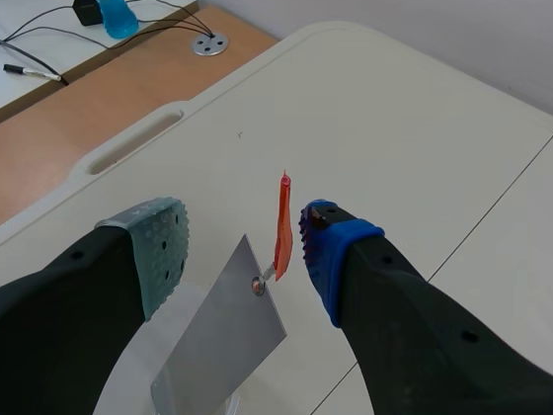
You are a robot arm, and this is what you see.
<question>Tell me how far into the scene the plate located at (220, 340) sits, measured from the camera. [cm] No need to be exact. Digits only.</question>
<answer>17</answer>
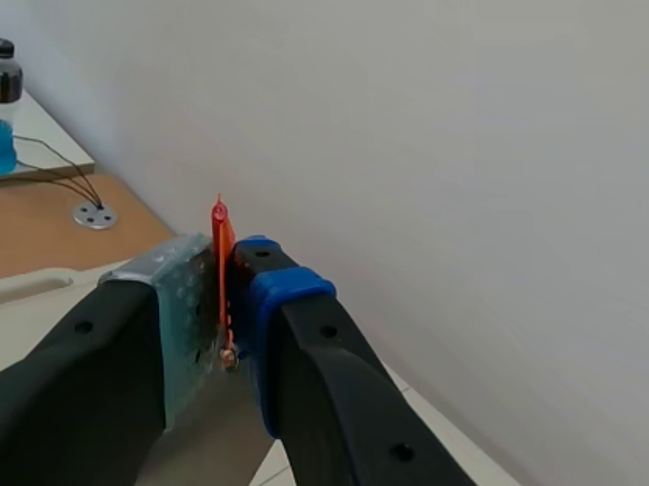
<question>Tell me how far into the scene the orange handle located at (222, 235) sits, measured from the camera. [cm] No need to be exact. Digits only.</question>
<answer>12</answer>
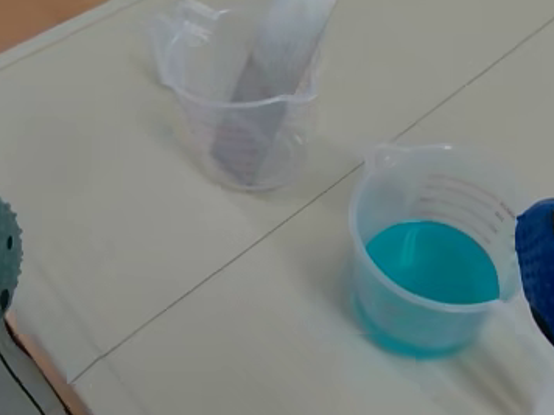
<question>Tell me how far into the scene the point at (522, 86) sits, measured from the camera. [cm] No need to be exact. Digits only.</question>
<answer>45</answer>
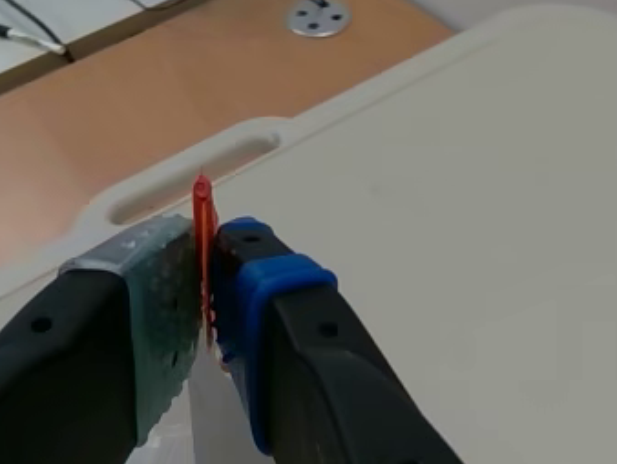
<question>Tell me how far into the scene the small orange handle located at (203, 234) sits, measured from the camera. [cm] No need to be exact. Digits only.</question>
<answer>13</answer>
